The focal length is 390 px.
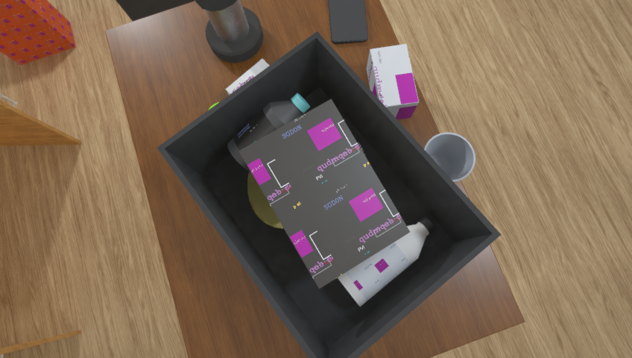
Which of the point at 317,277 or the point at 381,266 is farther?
the point at 381,266

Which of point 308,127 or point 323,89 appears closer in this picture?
point 308,127

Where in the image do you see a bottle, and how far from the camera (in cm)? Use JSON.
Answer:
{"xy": [386, 263], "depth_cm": 62.5}

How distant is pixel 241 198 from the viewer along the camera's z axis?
2.371 feet

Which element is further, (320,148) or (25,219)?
(25,219)

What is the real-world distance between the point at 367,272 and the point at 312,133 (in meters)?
0.24

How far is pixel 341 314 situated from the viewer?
0.67 m

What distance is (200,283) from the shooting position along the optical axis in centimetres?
69.4

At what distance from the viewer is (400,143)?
0.60 m

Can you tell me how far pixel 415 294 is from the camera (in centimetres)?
54.1

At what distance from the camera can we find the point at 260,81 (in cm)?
60.0

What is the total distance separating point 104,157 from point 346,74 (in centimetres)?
146.4

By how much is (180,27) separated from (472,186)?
4.154 ft

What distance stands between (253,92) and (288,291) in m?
0.34

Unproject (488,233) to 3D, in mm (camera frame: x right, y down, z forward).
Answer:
(237, 74, 538)

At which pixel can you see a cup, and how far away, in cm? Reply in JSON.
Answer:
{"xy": [452, 154], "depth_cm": 70.0}

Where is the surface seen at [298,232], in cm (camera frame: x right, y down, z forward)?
(-2.5, 7.5, 54.8)

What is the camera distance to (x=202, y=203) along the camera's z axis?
553 mm

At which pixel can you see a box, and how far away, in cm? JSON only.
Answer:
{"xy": [393, 80], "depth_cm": 68.8}

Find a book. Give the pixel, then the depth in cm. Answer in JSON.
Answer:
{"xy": [324, 192], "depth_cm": 55.5}

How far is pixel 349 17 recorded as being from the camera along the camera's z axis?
792mm
